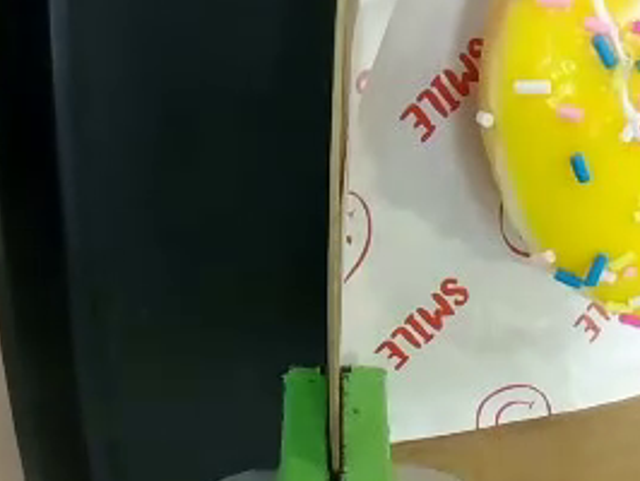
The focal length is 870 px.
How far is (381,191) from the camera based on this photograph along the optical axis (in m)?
0.145

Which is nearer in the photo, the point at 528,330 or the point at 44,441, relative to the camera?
the point at 528,330

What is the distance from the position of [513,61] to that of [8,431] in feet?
0.511

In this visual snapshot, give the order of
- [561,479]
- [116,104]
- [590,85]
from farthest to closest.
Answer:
[116,104] → [561,479] → [590,85]

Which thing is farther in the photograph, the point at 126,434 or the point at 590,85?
the point at 126,434

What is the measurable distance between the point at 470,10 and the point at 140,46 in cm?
7.5

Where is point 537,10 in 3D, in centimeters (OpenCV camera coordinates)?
(2.9, -3.1, 11.3)

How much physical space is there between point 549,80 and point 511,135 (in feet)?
0.034

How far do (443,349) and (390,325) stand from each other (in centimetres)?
1.2

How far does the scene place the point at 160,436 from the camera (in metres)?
0.208

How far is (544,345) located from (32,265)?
0.358ft

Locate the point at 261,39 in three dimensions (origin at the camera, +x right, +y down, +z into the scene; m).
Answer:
(-0.013, -0.041, 0.177)

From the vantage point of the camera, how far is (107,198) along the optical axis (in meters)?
0.187

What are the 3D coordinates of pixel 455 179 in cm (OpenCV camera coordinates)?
(2.3, -1.0, 14.7)

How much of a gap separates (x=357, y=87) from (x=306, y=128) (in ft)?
0.150

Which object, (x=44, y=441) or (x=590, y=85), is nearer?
(x=590, y=85)

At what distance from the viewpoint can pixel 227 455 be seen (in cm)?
21.1

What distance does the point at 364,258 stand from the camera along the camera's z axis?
14.9 cm

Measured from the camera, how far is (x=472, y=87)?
0.141 m

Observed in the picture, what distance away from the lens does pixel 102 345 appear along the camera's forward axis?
0.199 meters

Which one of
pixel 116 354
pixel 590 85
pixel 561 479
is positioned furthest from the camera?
pixel 116 354

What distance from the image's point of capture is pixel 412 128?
142 mm

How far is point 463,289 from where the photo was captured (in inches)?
6.15
